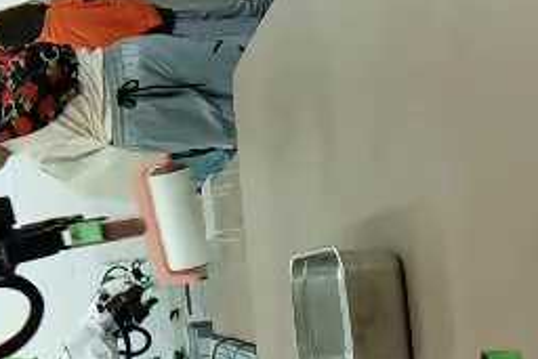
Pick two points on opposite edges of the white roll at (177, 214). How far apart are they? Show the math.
Physical span: about 9.7 cm
Endpoints: (168, 173), (190, 267)
Apparent span = sqrt((190 - 168)^2 + (267 - 173)^2) = 97 px
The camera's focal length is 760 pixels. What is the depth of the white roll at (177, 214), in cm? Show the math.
Distance from the camera = focal length * physical span / apparent span = 760 * 9.7 / 97 = 76.0 cm
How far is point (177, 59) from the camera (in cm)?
197.7
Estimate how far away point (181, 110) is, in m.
1.959
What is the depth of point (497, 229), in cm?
47.4
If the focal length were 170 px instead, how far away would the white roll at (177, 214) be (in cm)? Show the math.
Distance from the camera = focal length * physical span / apparent span = 170 * 9.7 / 97 = 17.0 cm
